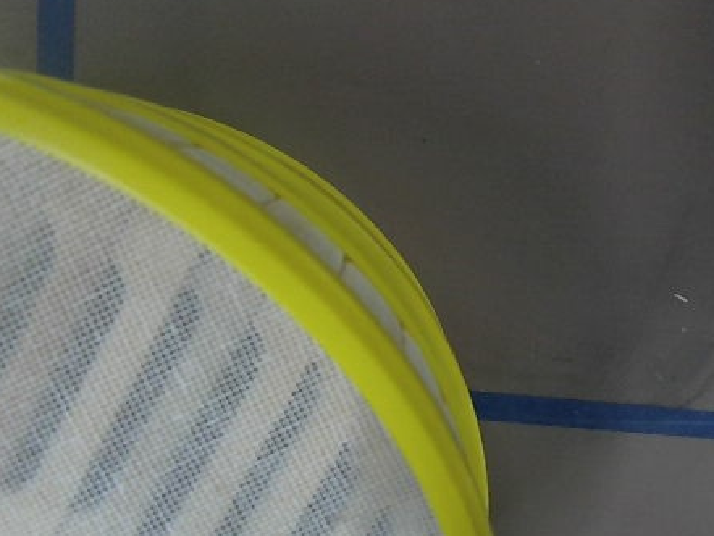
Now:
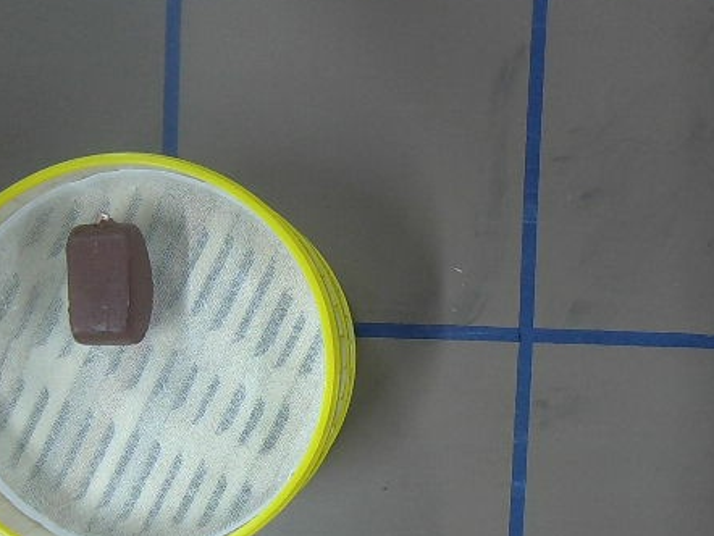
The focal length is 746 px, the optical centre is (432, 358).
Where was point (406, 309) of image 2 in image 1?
[566, 370]
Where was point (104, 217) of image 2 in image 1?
out of view
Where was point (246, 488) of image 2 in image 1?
out of view
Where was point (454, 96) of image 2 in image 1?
out of view
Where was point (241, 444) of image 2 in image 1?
out of view
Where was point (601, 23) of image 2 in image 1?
out of view
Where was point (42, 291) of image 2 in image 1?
out of view
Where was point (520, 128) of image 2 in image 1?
out of view
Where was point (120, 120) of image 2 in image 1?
out of view
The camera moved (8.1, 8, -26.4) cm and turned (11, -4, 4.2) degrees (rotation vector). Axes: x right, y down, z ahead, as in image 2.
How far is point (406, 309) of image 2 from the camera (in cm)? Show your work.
Match in image 1: (566, 370)
Lens distortion: small
With the camera's turn undone = (566, 370) rotated by (-11, 4, -4.2) degrees = (630, 504)
Parallax in x = 630 - 406 = 224 px
Pixels from centre = 630 - 432 = 198 px
Depth = (focal length · move right - pixels from centre · move ahead) / parallax = (746 · 8.1 - 198 · (-26.4)) / 224 = (6042.6 - (-5227.2)) / 224 = 11269.8 / 224 = 50.3 cm
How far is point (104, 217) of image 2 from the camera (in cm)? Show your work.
Match in image 1: out of view, so can't triangulate
Estimated depth ≈ 39.9 cm
